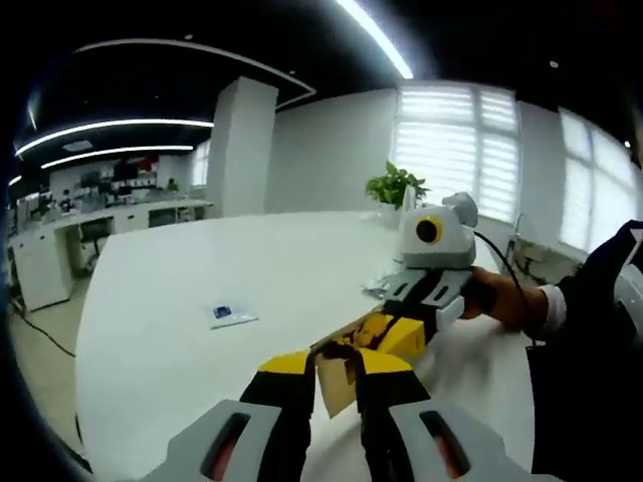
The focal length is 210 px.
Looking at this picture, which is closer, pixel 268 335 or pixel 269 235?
pixel 268 335

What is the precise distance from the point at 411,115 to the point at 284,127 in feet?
7.549

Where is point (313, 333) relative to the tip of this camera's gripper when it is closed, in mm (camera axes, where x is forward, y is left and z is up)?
(109, 18, -41)

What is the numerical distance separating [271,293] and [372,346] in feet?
0.696

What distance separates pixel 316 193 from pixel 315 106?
60.12 inches

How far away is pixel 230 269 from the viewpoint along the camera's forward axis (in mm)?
377

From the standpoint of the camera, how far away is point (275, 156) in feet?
11.796

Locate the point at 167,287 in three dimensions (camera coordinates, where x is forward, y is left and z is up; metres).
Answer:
(0.270, 0.269, -0.055)

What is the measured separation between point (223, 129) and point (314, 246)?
270.4 centimetres

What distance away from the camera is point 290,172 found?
11.239ft

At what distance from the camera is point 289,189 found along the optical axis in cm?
350.7

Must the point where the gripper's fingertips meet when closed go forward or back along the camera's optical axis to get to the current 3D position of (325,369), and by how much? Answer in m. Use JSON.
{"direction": "back", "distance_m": 0.019}

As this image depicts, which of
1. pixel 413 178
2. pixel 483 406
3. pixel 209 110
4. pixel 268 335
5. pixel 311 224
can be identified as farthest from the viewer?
pixel 209 110

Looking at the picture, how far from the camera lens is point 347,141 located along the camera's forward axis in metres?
2.747

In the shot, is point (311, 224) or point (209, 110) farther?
point (209, 110)

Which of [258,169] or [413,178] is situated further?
[258,169]

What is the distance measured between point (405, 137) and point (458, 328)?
270.6 cm

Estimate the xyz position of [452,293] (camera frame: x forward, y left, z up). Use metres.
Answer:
(0.156, -0.102, -0.033)

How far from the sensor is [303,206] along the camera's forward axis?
11.129 ft

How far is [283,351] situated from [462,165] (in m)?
2.657

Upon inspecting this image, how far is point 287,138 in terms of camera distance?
11.006ft

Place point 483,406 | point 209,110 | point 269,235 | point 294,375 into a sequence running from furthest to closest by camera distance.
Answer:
point 209,110 > point 269,235 > point 483,406 > point 294,375

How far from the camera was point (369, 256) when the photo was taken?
556 mm

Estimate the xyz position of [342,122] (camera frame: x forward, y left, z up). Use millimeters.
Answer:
(2724, -157, 1963)

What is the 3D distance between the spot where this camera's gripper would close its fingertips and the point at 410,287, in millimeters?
105

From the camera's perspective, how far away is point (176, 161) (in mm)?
4278

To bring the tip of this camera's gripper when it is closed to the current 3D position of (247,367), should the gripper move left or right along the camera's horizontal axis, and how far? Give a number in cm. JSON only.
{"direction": "left", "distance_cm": 7.6}
